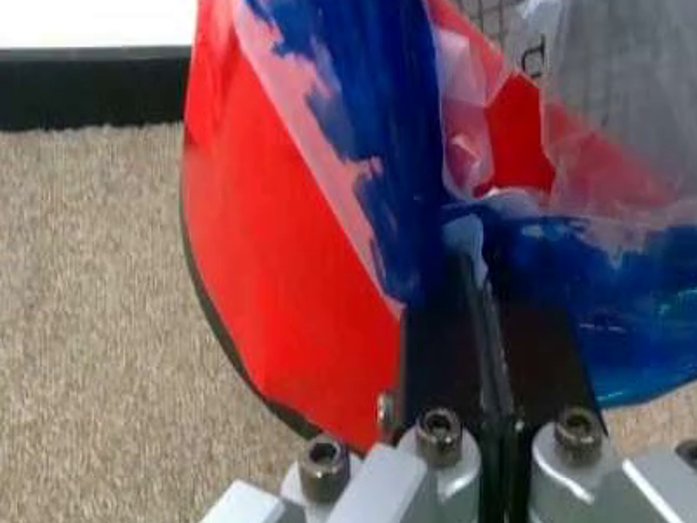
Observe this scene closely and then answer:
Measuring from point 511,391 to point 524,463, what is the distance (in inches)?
0.40

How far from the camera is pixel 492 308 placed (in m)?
0.12

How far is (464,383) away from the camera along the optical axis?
0.10 metres

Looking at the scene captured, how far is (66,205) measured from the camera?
428mm

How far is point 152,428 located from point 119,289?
8.7 cm

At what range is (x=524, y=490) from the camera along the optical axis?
0.316 ft

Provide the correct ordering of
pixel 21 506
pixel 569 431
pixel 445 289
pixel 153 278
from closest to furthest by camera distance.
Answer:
pixel 569 431
pixel 445 289
pixel 21 506
pixel 153 278

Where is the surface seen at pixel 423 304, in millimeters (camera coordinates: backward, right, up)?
(-127, 17, -8)

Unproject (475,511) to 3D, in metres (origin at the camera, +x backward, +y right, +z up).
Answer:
(-0.090, 0.021, -0.031)

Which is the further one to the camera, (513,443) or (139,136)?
(139,136)

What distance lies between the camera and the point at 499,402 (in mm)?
99

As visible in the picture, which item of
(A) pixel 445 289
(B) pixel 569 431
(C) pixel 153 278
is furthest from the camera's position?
(C) pixel 153 278

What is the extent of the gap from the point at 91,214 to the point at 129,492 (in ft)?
0.56

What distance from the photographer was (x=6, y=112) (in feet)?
1.48

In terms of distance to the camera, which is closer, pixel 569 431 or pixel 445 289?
pixel 569 431

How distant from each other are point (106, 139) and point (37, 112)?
0.05 metres

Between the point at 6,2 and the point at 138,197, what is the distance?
12.3 cm

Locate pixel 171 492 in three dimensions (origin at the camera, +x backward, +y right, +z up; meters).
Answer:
(-0.322, -0.096, -0.096)

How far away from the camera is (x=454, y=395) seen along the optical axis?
0.10 meters

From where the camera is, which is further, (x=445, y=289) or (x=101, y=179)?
(x=101, y=179)

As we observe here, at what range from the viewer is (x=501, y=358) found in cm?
10.8

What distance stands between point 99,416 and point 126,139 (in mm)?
187

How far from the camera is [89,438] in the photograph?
33.8 centimetres
